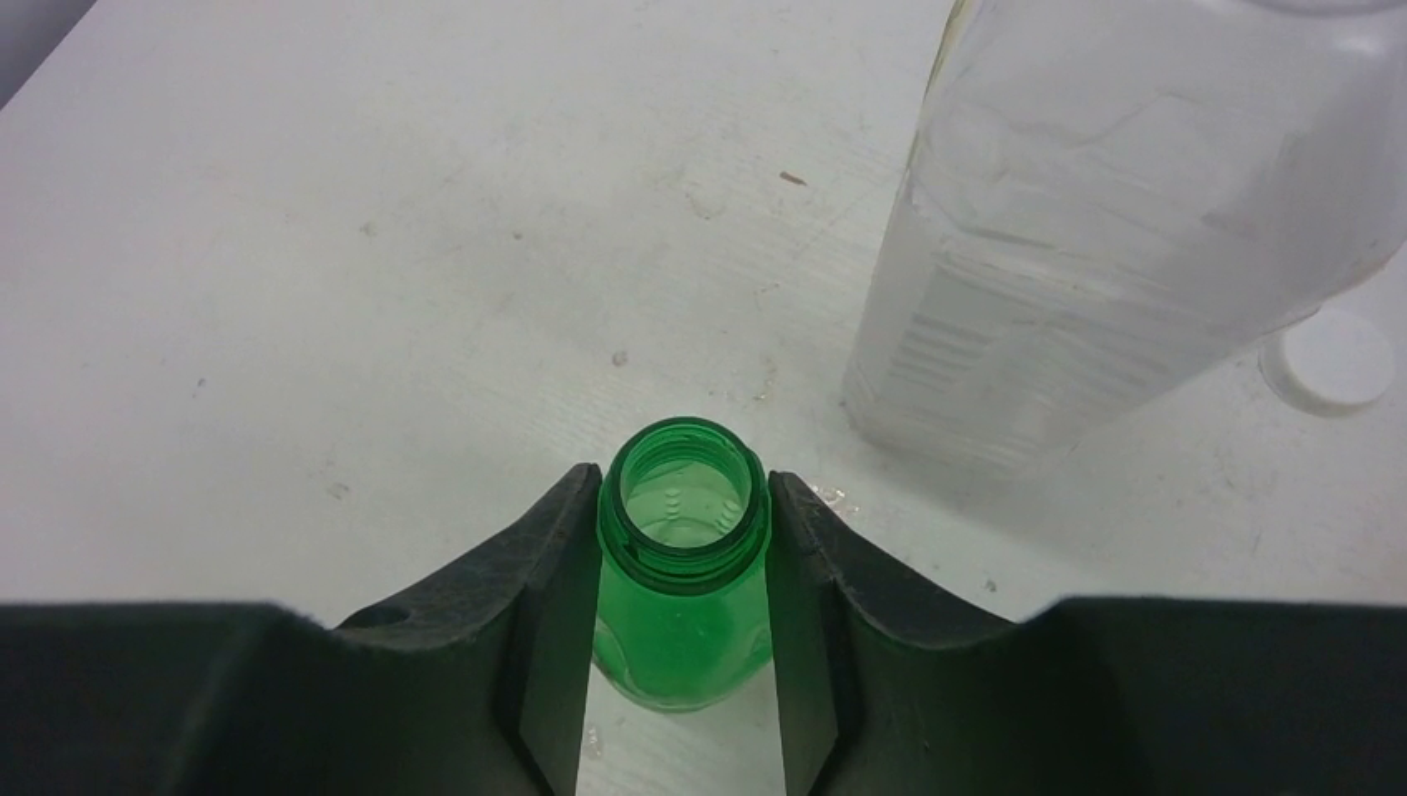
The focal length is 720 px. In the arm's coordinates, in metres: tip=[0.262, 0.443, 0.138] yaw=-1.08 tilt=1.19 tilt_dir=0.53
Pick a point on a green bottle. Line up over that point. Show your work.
Green bottle: at (681, 647)
Where the gripper would land: (683, 485)
Gap right in the image ≈ 0.000 m
Gap up in the image ≈ -0.032 m
Image right, in the arm's axes = (cos(yaw), sin(yaw)) = (cos(-1.08), sin(-1.08)) = (0.471, -0.882)
Image up, in the arm's axes = (-sin(yaw), cos(yaw)) = (0.882, 0.471)
Move = gap right × image right + gap up × image up = 0.000 × (0.471, -0.882) + (-0.032) × (0.882, 0.471) = (-0.028, -0.015) m
Target = tip + move = (0.262, 0.443) + (-0.028, -0.015) = (0.234, 0.428) m
Distance to move = √((-0.028)² + (-0.015)²) = 0.032 m
Lined up before moving (within 0.02 m)? 0.032 ≥ 0.02, so no
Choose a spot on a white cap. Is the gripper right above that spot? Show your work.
White cap: at (1326, 360)
Where the gripper would land: (683, 485)
Gap right in the image ≈ 0.224 m
Gap up in the image ≈ 0.065 m
Image right, in the arm's axes = (cos(yaw), sin(yaw)) = (cos(-1.08), sin(-1.08)) = (0.471, -0.882)
Image up, in the arm's axes = (-sin(yaw), cos(yaw)) = (0.882, 0.471)
Move = gap right × image right + gap up × image up = 0.224 × (0.471, -0.882) + 0.065 × (0.882, 0.471) = (0.163, -0.167) m
Target = tip + move = (0.262, 0.443) + (0.163, -0.167) = (0.425, 0.276) m
Distance to move = √(0.163² + (-0.167)²) = 0.233 m
Lined up (within 0.02 m)? 0.233 ≥ 0.02, so no
